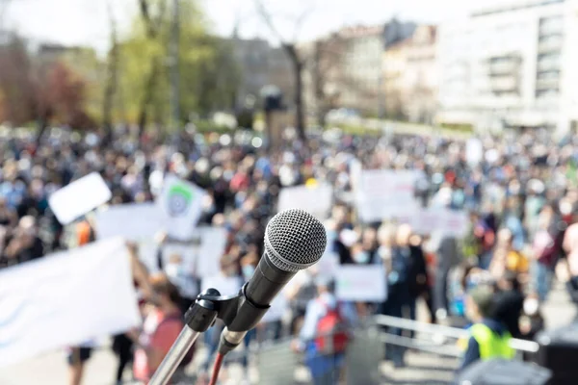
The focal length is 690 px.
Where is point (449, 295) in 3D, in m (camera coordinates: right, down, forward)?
(2.37, 1.53, 10.23)

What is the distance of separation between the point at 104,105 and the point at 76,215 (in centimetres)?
3645

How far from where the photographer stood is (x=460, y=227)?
32.4ft

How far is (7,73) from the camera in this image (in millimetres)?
45469

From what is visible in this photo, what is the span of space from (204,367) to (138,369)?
1.05 meters

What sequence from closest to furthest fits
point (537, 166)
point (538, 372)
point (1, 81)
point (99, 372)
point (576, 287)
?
point (538, 372) → point (99, 372) → point (576, 287) → point (537, 166) → point (1, 81)

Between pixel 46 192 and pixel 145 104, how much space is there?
23568mm

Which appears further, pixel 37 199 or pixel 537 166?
pixel 537 166

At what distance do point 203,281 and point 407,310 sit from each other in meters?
2.91

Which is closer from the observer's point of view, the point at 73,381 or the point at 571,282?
the point at 73,381

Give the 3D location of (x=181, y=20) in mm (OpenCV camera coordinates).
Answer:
(-5733, -9177, 36938)

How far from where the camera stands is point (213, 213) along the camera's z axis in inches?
529

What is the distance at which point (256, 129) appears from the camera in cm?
5644

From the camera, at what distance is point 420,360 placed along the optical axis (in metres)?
8.29

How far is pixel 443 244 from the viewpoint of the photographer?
9.67 metres

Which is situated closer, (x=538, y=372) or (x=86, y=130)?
(x=538, y=372)

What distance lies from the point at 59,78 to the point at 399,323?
46944 millimetres

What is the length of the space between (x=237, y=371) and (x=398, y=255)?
7.96 feet

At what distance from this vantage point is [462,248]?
1120 cm

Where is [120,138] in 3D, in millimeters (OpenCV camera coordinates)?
(-9473, -3067, 39000)

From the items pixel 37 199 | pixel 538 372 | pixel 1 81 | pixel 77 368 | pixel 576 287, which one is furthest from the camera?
pixel 1 81

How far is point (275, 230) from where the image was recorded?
1.64m

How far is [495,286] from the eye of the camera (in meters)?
6.52
